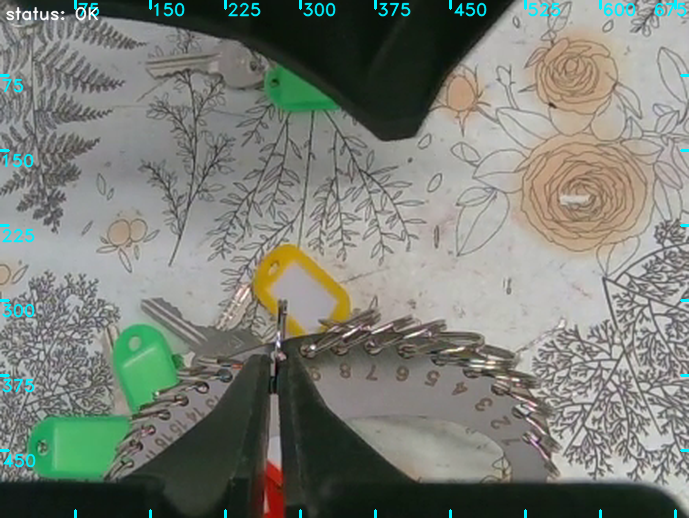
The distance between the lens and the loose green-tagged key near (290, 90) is 8.8 inches.
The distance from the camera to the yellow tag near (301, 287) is 8.0 inches.
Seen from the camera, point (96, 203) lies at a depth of 9.1 inches.
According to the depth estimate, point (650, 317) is 7.8 inches from the camera.
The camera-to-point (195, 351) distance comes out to 8.4 inches.
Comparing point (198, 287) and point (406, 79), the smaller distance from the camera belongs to point (406, 79).
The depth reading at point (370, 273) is 8.3 inches.
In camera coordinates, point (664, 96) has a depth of 8.3 inches.
